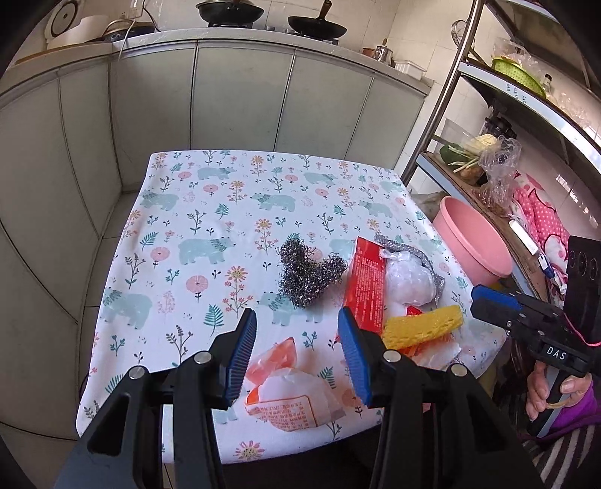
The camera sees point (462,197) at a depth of 55 centimeters.
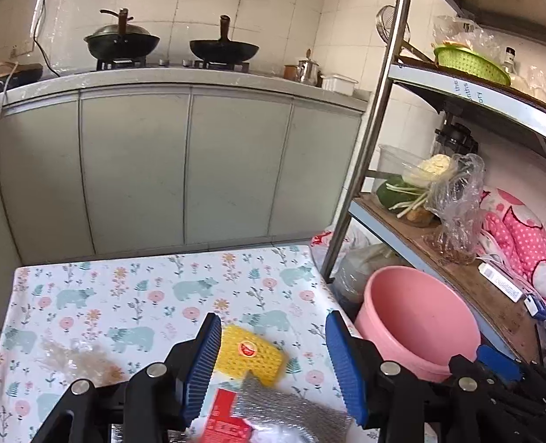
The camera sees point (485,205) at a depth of 63 centimeters.
